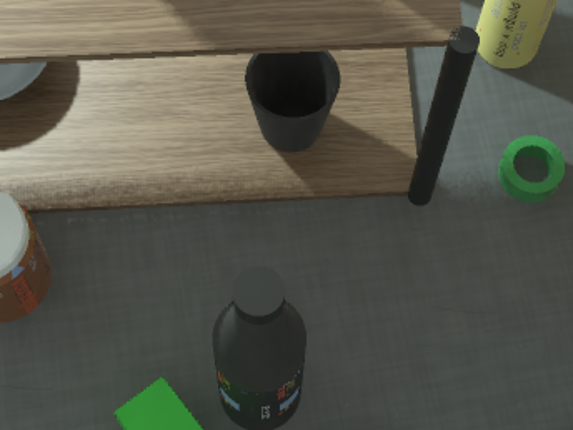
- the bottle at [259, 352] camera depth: 76.8 centimetres.
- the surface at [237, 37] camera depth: 76.7 centimetres.
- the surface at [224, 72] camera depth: 102.3 centimetres.
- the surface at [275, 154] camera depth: 99.7 centimetres.
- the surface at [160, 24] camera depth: 77.0 centimetres.
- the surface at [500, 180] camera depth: 99.7 centimetres.
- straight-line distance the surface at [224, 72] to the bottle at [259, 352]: 32.5 centimetres.
